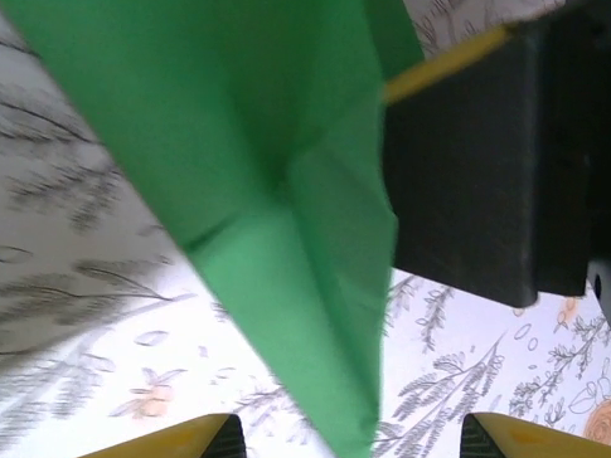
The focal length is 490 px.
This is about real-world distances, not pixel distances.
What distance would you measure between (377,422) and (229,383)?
0.196ft

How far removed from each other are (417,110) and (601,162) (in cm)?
4.0

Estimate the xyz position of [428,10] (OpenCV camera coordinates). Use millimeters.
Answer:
(40, -71, 160)

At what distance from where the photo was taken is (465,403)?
0.630ft

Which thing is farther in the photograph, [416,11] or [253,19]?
[416,11]

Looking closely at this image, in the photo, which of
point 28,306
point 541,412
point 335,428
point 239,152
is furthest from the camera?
point 541,412

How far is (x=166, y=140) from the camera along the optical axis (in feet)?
0.40

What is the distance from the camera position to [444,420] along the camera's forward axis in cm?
18.6

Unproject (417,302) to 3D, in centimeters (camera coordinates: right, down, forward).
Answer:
(4.0, 2.6, 17.2)

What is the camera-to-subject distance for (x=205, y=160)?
12.8 centimetres

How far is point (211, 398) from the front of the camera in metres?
0.14

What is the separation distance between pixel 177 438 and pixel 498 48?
89mm

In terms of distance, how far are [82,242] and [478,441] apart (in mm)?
94

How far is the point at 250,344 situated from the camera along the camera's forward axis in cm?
14.0

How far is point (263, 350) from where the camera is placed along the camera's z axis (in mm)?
142

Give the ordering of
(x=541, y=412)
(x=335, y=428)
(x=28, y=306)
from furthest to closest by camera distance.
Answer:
(x=541, y=412) → (x=335, y=428) → (x=28, y=306)

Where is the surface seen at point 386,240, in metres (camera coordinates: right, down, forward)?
(0.019, 0.003, 0.112)

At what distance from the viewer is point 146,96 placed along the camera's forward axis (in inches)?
4.72

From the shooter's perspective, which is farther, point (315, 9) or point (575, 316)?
point (575, 316)

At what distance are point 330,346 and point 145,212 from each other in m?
0.07

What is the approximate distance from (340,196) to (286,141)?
0.03 metres

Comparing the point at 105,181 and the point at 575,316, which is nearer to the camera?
the point at 105,181

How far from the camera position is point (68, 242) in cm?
11.5
